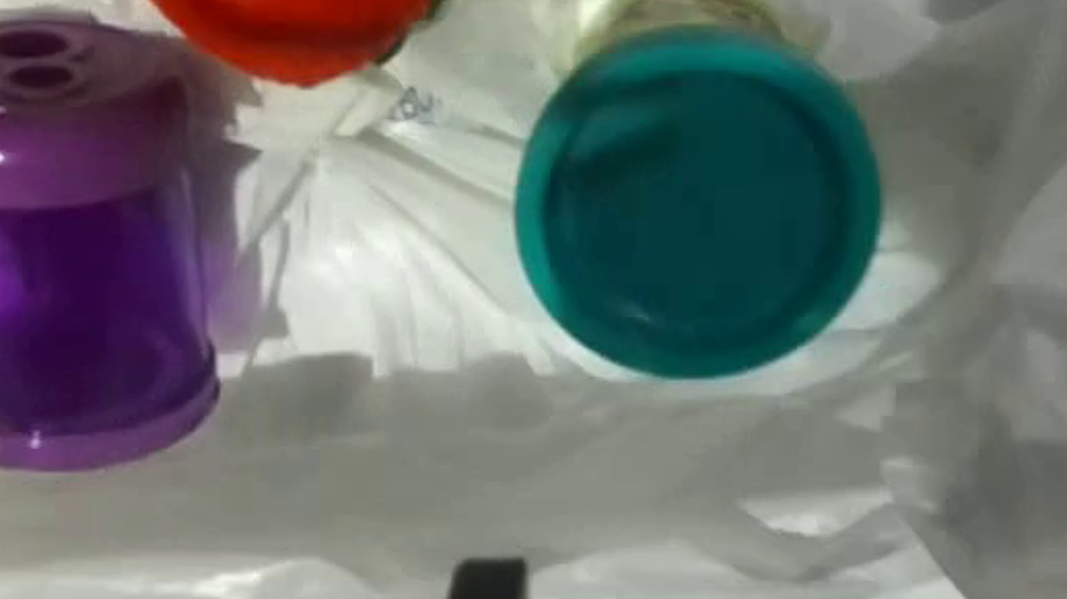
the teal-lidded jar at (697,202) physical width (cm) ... 5.0
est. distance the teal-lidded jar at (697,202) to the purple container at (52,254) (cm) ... 9.6
